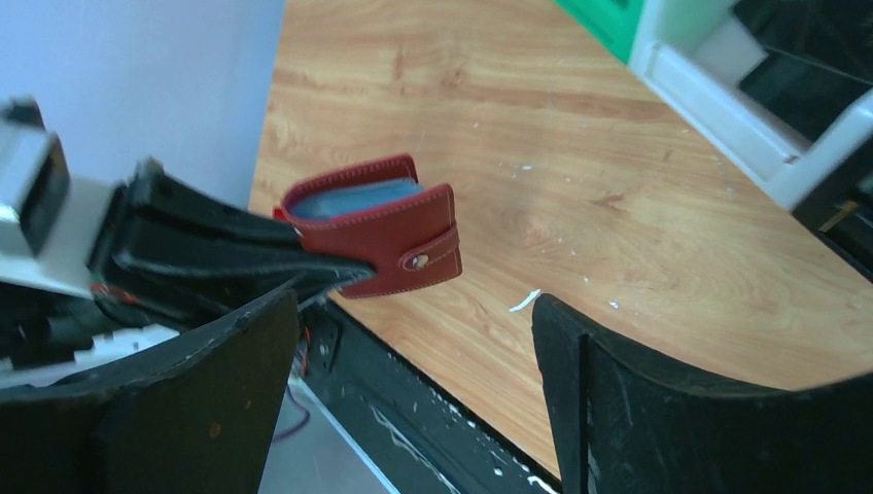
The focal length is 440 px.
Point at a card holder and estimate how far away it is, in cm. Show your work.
Position in the image: (398, 236)
Endpoints: (302, 246), (454, 210)
Apparent size = sqrt((454 - 302)**2 + (246 - 210)**2) = 156 px
True size ~ 8.1 cm
Distance = focal length * true size / apparent size = 440 * 8.1 / 156 = 22.8 cm
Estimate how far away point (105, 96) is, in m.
0.61
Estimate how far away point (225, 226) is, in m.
0.23
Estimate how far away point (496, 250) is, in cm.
37.2
